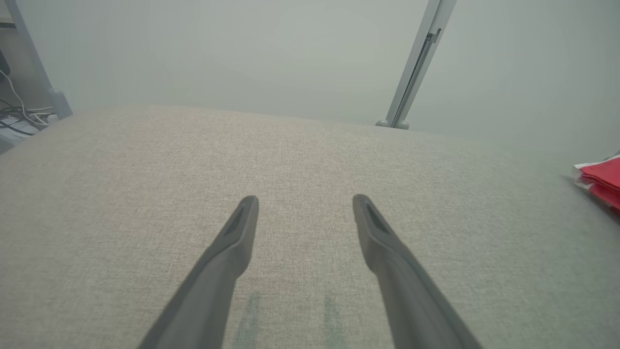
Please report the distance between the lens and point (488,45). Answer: Estimated at 24 inches.
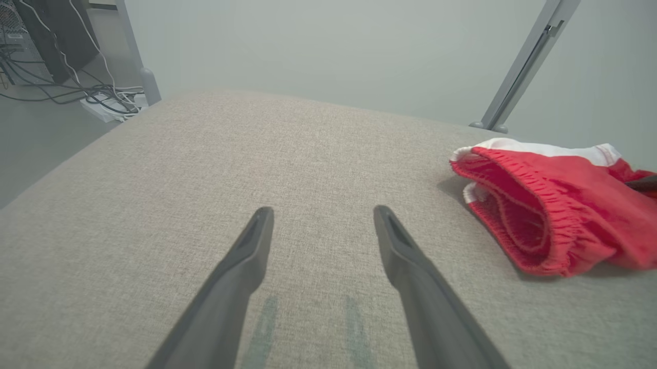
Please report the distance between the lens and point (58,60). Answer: Estimated at 39 inches.
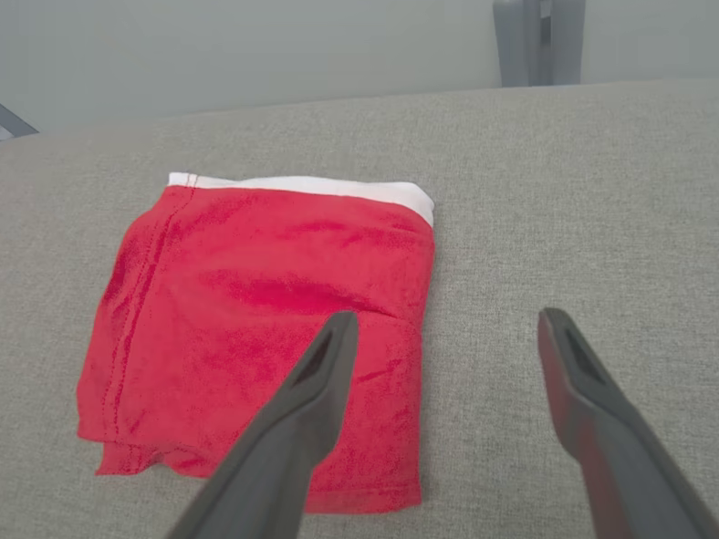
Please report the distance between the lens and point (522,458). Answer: Estimated at 8 inches.
